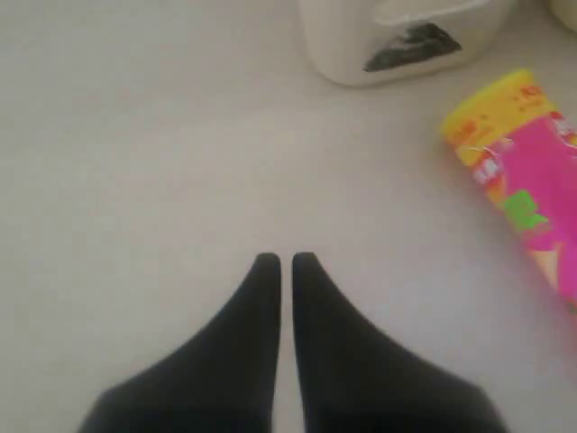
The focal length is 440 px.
The pink tube at (527, 168) and point (329, 61): distance? No need to be exact.
167 mm
the depth at point (186, 152)? No need to be exact.
398 mm
Please compare the pink tube at (527, 168) and point (86, 184) and say which is nearer to the camera.
the pink tube at (527, 168)
closest to cam between point (209, 40) and point (76, 282)?
point (76, 282)
What's the z-distance of point (329, 61) from the camera? No need to be exact.
361 mm
